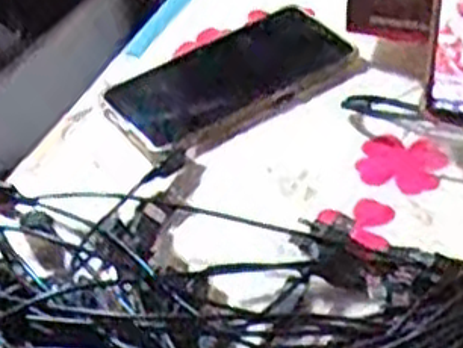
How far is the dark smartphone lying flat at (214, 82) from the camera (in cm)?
63.1
